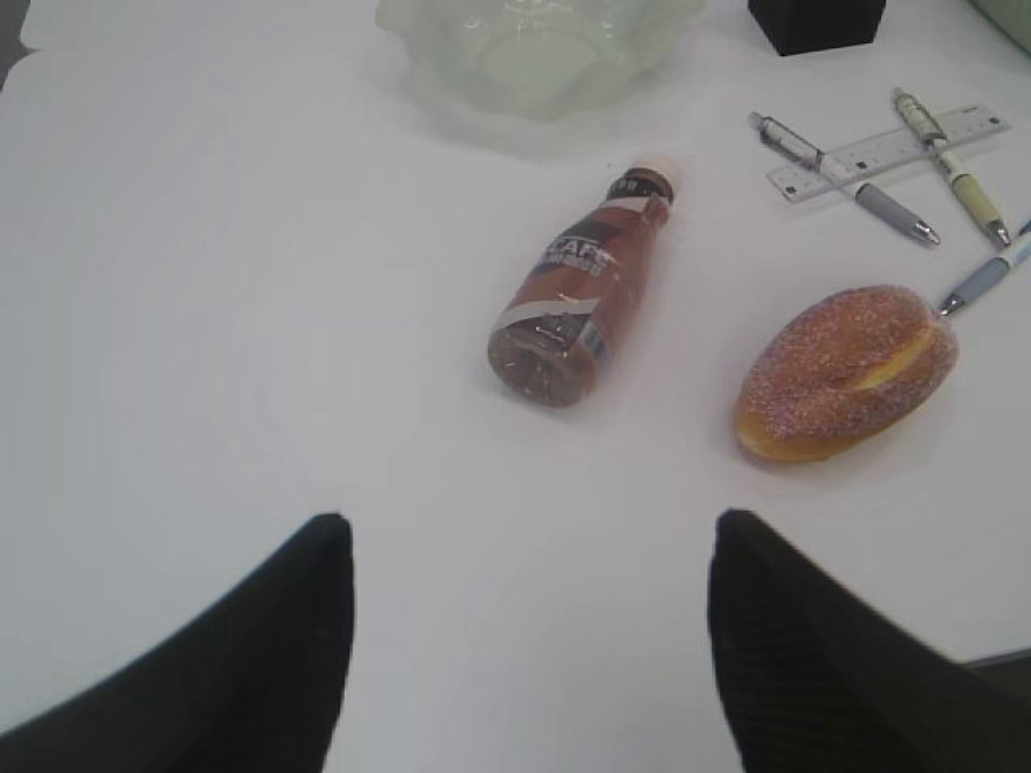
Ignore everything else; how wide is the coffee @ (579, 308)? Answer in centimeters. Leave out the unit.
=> 5.7
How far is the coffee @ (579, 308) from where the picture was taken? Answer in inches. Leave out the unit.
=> 14.8
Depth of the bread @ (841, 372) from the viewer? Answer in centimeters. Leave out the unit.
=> 34.9
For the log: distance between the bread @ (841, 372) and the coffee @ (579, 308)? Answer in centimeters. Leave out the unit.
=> 12.0
